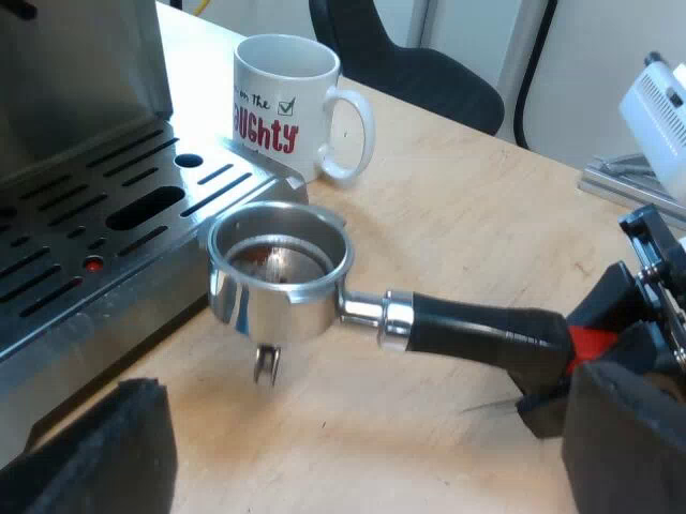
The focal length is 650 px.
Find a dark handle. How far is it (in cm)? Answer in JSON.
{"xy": [525, 342], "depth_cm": 27.5}
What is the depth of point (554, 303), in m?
0.468
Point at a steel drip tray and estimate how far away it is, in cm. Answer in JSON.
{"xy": [103, 261], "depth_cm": 35.2}
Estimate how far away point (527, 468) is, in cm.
35.8
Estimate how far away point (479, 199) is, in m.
0.561
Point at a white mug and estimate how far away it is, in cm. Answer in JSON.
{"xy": [286, 93], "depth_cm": 47.8}
